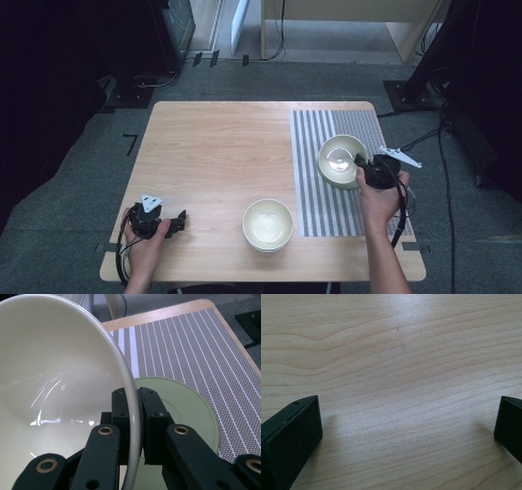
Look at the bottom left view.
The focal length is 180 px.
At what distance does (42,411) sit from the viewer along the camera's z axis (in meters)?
0.167

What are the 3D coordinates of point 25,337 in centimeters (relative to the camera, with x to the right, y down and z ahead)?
(-8.6, -4.5, 13.9)

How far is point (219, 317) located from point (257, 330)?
1112 millimetres

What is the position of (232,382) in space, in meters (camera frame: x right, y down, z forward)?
(0.133, -0.012, 0.241)

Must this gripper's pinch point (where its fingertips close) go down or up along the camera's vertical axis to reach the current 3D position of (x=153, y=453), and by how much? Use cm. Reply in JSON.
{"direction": "down", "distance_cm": 2.0}

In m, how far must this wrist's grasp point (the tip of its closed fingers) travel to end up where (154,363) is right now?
0.191

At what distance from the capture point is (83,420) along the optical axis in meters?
0.160

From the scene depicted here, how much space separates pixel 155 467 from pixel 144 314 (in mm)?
323

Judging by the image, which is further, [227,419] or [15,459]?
[227,419]

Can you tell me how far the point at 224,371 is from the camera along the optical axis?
10.01 inches

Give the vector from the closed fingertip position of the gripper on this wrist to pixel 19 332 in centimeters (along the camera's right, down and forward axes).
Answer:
(-8.9, -5.3, 2.0)

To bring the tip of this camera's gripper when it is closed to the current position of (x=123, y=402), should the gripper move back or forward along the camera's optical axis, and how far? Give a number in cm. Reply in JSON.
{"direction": "back", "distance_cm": 2.5}

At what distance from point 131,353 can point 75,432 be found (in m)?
0.197

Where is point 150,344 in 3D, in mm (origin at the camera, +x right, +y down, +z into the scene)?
(36, -87, 325)

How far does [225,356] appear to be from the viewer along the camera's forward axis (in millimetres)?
271

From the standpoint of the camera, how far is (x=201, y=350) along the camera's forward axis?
11.34 inches

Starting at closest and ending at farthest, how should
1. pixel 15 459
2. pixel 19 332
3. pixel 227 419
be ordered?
pixel 19 332 < pixel 15 459 < pixel 227 419

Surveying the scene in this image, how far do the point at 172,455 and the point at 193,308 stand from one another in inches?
14.77

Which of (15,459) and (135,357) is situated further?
(135,357)

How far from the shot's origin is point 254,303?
1423 mm

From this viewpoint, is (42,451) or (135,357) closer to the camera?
(42,451)

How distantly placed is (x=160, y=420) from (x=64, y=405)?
0.385 feet

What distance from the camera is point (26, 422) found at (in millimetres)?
165

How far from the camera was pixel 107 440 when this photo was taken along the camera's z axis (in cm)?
6.5

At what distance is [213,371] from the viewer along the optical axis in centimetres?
25.8

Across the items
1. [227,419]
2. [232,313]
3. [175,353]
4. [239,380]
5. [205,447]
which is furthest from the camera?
[232,313]

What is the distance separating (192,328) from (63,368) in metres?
0.257
